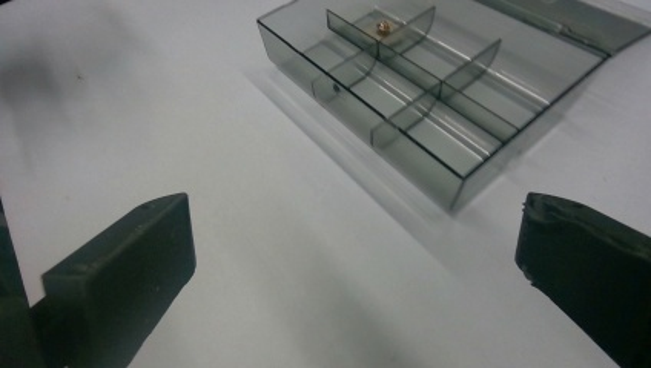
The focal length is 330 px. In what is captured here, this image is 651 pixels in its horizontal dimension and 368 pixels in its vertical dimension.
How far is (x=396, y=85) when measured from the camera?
0.244 m

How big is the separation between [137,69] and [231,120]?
0.395 feet

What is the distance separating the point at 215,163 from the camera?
0.745 feet

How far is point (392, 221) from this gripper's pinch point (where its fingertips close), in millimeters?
84

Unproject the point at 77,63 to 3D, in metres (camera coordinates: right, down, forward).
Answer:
(-0.231, -0.112, 0.309)

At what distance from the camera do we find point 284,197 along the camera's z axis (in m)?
0.207

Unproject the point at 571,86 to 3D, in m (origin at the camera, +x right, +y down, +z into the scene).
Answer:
(0.128, -0.050, 0.171)

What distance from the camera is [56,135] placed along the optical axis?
10.25 inches

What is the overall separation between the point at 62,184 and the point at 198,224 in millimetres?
115

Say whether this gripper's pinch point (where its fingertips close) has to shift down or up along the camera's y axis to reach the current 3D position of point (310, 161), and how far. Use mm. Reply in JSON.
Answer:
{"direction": "up", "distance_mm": 21}

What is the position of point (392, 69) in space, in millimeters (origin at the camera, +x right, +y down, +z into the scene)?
(51, -86, 252)

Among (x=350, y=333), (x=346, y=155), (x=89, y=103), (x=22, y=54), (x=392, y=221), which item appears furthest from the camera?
(x=22, y=54)

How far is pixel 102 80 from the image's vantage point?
0.292 m

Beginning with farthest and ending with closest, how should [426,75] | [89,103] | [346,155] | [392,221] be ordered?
[89,103]
[426,75]
[346,155]
[392,221]

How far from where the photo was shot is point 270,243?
191 mm

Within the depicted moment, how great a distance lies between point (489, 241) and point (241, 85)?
0.686 ft

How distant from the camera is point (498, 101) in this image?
0.225 m

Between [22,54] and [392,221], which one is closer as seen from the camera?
[392,221]

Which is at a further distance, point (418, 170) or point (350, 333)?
point (418, 170)

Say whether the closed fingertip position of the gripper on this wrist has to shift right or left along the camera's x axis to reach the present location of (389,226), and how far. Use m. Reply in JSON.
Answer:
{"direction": "right", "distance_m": 0.027}

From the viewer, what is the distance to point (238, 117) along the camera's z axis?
0.812 feet

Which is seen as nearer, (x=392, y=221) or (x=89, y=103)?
(x=392, y=221)

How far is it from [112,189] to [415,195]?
0.199 m

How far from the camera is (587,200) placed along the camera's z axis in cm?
18.3

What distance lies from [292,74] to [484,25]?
0.486 ft

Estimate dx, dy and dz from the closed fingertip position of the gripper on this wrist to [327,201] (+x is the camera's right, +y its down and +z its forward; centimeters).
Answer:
(-0.7, 0.4, 8.9)

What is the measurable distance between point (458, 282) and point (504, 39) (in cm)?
18.0
